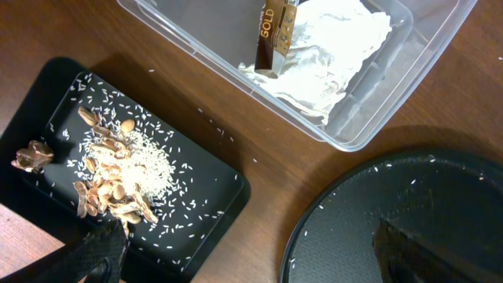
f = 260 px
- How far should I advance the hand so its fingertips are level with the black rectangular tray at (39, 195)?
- Around 192 mm forward.
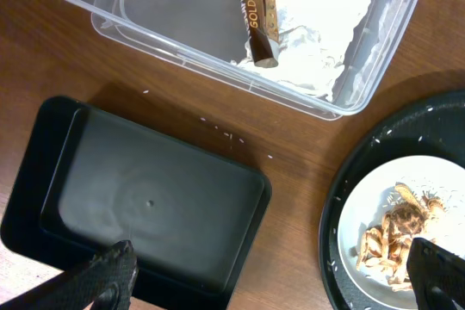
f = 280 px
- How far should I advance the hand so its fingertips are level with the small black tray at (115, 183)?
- Around 225 mm forward.
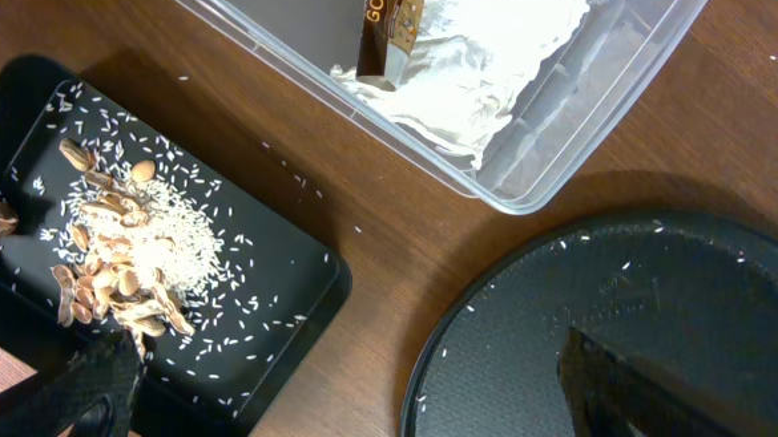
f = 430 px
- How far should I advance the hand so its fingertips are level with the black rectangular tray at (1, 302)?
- Around 185 mm forward.
